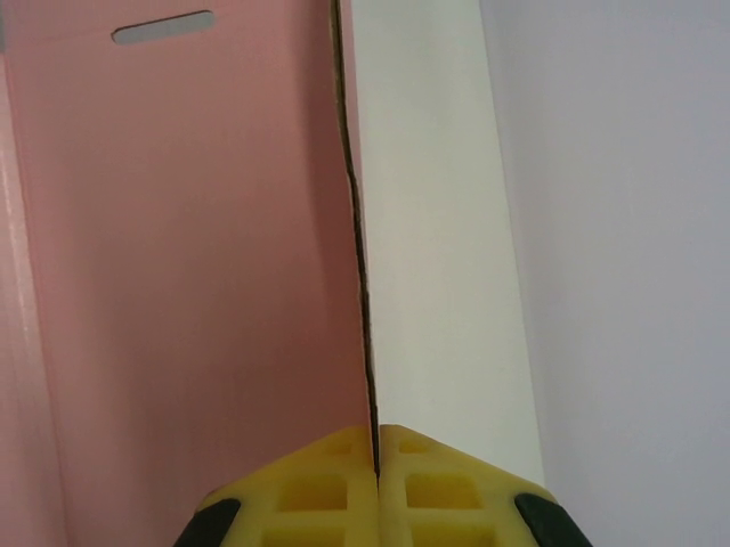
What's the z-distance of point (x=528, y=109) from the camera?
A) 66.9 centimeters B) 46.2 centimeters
B) 46.2 centimeters
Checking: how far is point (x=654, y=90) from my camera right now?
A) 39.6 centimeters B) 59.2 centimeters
A) 39.6 centimeters
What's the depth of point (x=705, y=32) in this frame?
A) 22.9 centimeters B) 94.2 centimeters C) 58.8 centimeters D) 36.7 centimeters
D) 36.7 centimeters
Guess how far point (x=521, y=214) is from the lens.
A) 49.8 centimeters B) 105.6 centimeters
A) 49.8 centimeters
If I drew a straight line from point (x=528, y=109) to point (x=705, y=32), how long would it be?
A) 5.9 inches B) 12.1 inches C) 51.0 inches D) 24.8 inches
A) 5.9 inches
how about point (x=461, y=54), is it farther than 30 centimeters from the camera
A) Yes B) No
A) Yes
